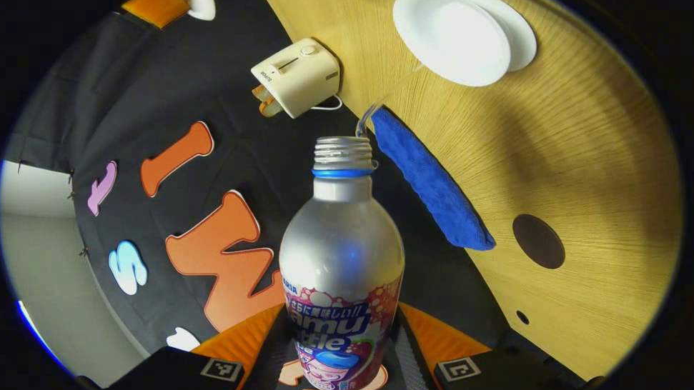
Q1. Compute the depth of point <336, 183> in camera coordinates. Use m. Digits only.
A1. 0.09

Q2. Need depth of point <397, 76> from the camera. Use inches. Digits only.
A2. 11

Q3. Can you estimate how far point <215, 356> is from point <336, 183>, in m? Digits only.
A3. 0.10

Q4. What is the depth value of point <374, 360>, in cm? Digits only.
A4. 10

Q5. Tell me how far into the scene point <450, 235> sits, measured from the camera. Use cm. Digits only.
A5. 44

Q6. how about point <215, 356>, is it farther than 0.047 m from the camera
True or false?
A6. true

